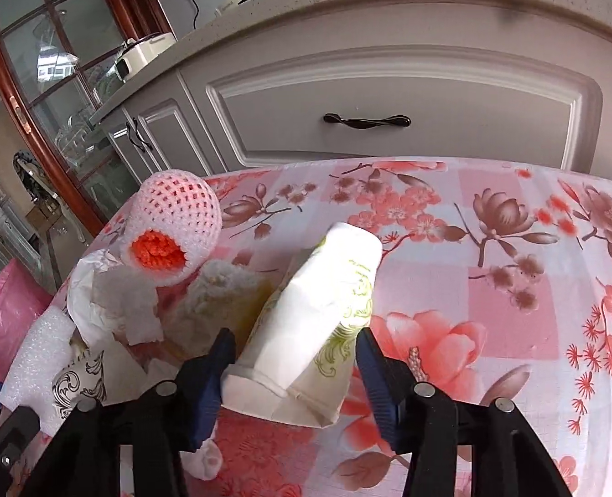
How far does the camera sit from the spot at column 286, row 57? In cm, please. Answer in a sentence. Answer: Seen from the camera, the spot at column 286, row 57 lies at a depth of 33.2 centimeters.
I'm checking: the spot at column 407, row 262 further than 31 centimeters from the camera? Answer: No.
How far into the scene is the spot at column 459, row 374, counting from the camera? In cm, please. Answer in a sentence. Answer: The spot at column 459, row 374 is at a depth of 10.7 centimeters.
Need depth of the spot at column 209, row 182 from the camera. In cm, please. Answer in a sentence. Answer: Along the camera's viewing axis, the spot at column 209, row 182 is 32.0 centimeters out.
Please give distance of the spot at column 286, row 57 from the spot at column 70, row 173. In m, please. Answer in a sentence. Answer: From the spot at column 286, row 57 to the spot at column 70, row 173 it is 1.211 meters.
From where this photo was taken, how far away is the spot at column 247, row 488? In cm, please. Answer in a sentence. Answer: The camera sees the spot at column 247, row 488 at a depth of 9.2 centimeters.
